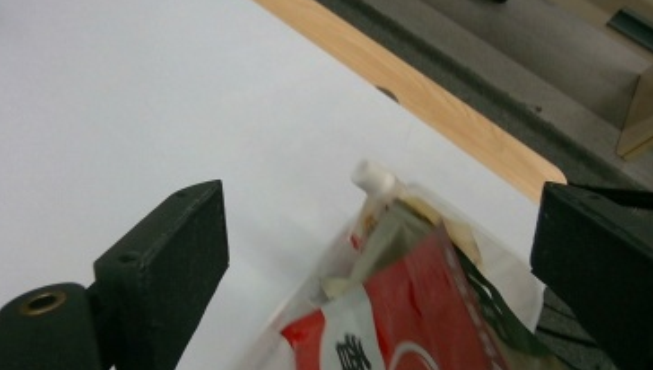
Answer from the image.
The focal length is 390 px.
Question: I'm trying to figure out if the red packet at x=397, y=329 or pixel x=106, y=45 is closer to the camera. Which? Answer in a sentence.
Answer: The red packet at x=397, y=329 is closest.

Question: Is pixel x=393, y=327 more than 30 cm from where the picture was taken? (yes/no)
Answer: No

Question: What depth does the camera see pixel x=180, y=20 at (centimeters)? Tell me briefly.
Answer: 45.0 cm from the camera.

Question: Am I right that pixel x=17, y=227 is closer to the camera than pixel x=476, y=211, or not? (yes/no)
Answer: Yes

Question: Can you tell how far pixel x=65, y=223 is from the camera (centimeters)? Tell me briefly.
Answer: Somewhere near 32.2 cm.

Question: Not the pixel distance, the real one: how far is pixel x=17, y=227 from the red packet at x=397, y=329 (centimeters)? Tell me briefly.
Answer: ~30.5 cm

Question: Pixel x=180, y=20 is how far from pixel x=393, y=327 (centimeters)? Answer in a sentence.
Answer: It's about 41.9 cm.

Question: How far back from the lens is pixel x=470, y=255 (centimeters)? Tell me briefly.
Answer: Depth: 20.5 cm.

